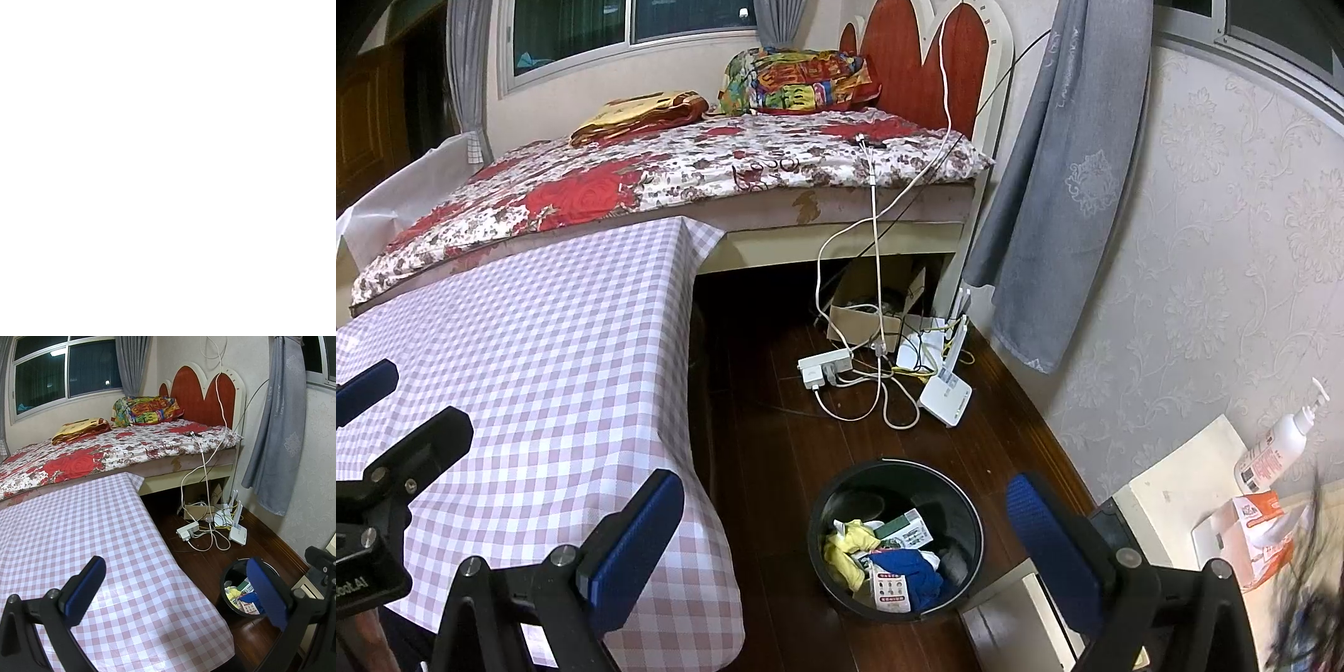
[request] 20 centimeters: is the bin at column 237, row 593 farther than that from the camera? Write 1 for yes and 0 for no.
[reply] 1
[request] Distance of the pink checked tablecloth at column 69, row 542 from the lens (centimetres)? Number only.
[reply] 38.8
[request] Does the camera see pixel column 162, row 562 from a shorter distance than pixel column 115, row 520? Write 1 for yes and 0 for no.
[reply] 1
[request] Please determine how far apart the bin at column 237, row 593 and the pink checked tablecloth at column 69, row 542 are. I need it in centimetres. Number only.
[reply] 58.3
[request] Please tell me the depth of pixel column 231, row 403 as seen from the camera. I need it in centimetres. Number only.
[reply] 88.0
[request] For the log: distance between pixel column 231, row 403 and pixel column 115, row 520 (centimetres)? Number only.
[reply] 97.8
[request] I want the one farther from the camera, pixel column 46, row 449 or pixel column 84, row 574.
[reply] pixel column 46, row 449
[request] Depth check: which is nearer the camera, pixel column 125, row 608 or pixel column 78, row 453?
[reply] pixel column 125, row 608
